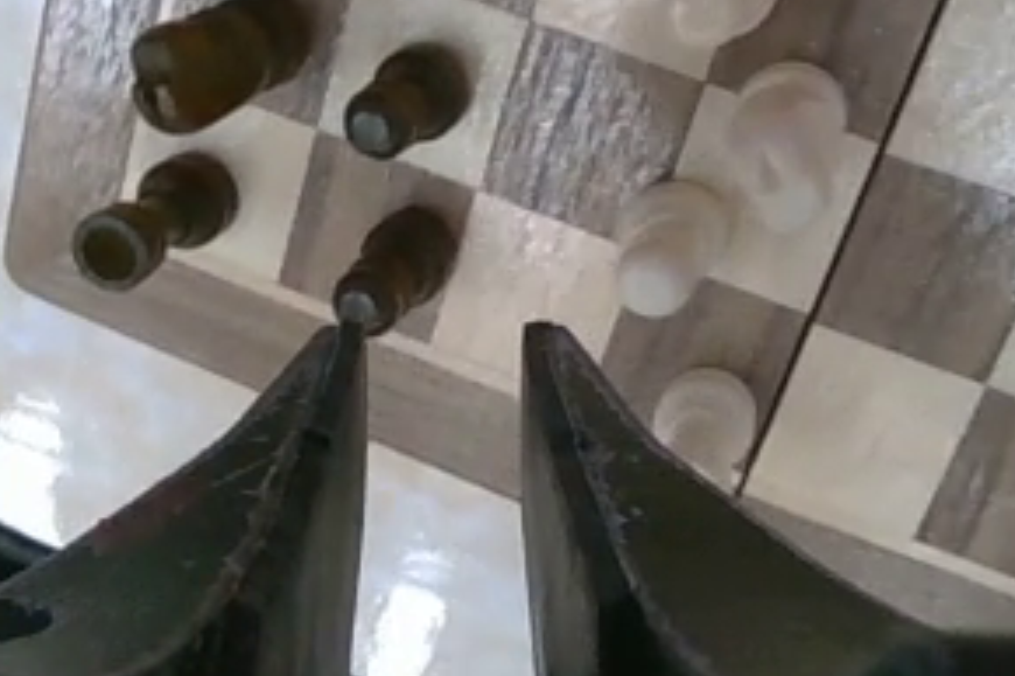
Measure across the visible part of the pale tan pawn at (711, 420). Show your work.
Physical span: about 1.6 cm
Opposite edges: (665, 389), (750, 446)
Span in pixels = sqrt((750 - 665)^2 + (446 - 389)^2) = 102 px
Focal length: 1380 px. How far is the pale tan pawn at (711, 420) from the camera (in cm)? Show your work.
Distance from the camera = focal length * physical span / span in pixels = 1380 * 1.6 / 102 = 21.6 cm
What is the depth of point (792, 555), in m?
0.087
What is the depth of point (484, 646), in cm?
29.0
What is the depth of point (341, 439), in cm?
11.3
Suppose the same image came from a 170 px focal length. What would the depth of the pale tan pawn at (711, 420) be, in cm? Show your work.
Distance from the camera = focal length * physical span / span in pixels = 170 * 1.6 / 102 = 2.7 cm
